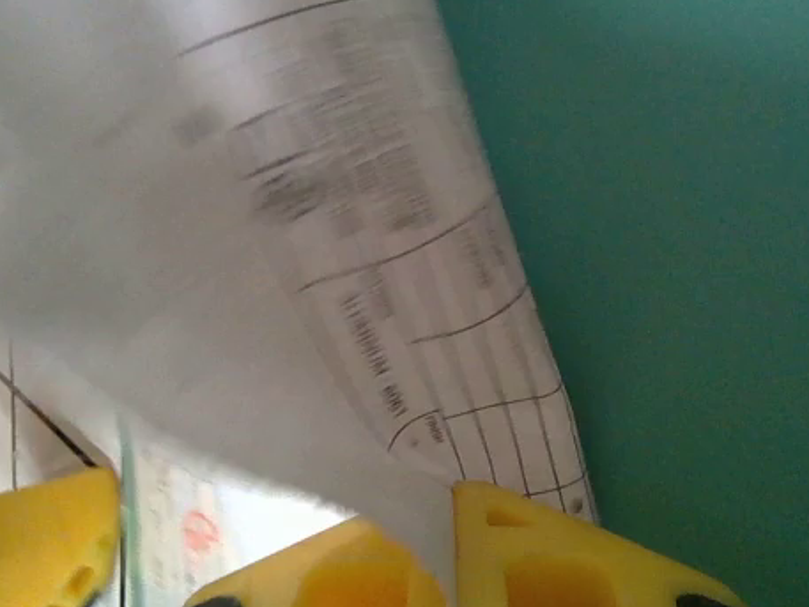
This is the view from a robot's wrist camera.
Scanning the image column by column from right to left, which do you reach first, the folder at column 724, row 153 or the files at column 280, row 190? the folder
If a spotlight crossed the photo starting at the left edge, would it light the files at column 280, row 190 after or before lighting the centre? before
